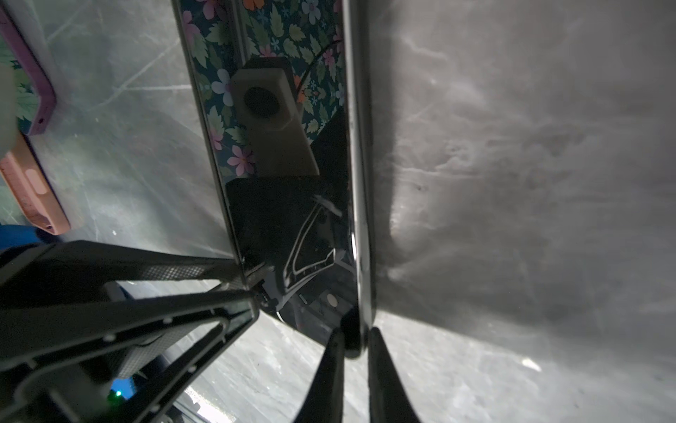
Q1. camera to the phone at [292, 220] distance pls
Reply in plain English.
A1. The scene depth at the phone at [292, 220] is 10.1 cm.

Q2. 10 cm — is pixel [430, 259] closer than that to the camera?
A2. Yes.

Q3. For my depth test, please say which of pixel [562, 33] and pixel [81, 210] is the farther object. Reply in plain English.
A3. In terms of distance to the camera, between pixel [562, 33] and pixel [81, 210] the larger belongs to pixel [81, 210].

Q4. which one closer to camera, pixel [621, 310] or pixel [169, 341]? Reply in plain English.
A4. Between pixel [169, 341] and pixel [621, 310], the nearer to the camera turns out to be pixel [621, 310].

